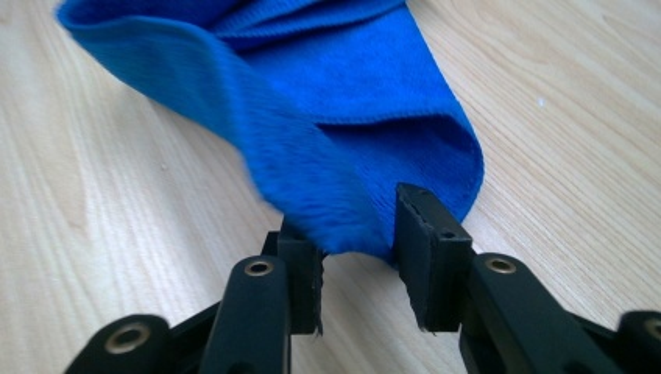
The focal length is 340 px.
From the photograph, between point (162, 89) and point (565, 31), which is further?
point (565, 31)

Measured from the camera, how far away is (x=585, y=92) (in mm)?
175

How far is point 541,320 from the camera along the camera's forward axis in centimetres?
5.5

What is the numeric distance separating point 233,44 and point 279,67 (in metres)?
0.029

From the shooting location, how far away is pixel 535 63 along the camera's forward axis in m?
0.183

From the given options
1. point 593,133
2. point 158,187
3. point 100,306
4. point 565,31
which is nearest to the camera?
point 100,306

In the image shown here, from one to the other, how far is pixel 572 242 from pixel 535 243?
0.052ft

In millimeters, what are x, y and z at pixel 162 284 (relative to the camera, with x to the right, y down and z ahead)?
(-62, 36, 125)

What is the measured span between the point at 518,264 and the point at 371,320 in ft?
0.215

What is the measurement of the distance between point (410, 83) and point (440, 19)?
6.0cm

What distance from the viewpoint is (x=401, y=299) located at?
0.412 feet

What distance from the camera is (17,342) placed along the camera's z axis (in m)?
0.116

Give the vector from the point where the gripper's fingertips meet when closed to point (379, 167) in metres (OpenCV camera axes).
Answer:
(0.013, -0.017, 0.033)

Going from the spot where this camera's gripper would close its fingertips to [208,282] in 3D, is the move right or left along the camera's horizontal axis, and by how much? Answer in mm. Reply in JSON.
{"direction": "left", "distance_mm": 54}

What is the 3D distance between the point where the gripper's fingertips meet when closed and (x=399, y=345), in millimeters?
50

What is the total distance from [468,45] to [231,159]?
14.4cm

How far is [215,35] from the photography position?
0.584ft

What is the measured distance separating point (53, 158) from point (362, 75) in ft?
0.483

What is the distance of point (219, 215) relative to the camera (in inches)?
5.42

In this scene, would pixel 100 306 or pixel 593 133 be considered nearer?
pixel 100 306

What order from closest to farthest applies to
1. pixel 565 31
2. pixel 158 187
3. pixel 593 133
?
pixel 158 187 → pixel 593 133 → pixel 565 31

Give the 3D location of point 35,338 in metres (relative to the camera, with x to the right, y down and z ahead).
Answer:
(-0.102, 0.052, 0.116)

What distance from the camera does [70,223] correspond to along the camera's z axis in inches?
5.30

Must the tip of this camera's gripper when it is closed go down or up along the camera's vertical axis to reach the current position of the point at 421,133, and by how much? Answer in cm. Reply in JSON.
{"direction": "up", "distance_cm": 3.4}

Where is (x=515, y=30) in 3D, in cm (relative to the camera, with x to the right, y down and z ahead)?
(10.8, -9.2, 19.5)

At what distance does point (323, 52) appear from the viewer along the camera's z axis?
7.12 inches

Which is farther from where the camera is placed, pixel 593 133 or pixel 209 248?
pixel 593 133
